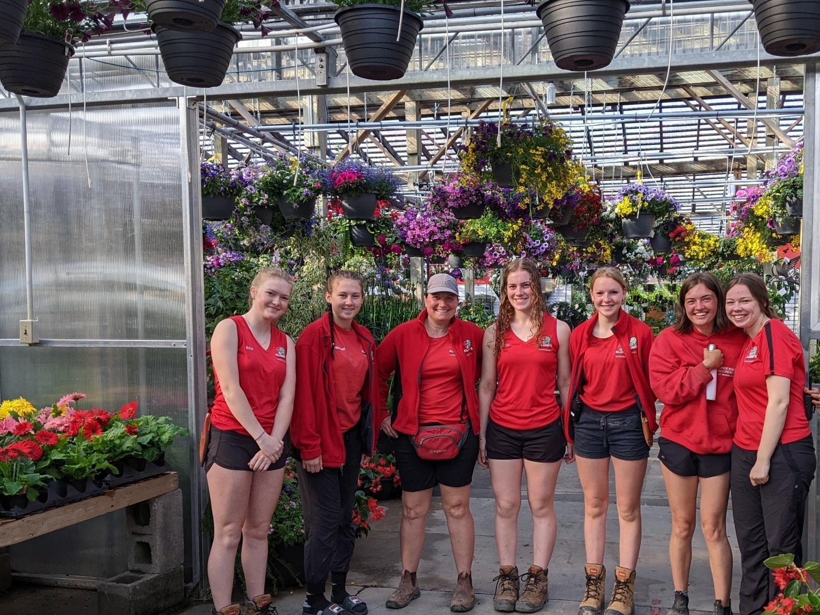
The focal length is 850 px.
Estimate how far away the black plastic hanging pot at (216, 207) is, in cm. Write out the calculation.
Edge pixels: (201, 207), (234, 207)
Real size ~ 27.9 cm
Size in pixels = 234 - 201 = 33 px
Depth = focal length * real size / size in pixels = 850 * 27.9 / 33 = 718.6 cm
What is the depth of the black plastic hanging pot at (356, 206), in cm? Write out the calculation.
Edge pixels: (341, 205), (377, 205)
Real size ~ 31.8 cm
Size in pixels = 377 - 341 = 36 px
Depth = focal length * real size / size in pixels = 850 * 31.8 / 36 = 750.8 cm
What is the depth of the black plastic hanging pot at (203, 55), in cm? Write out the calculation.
Edge pixels: (156, 38), (241, 38)
Real size ~ 34.9 cm
Size in pixels = 241 - 156 = 85 px
Depth = focal length * real size / size in pixels = 850 * 34.9 / 85 = 349.0 cm
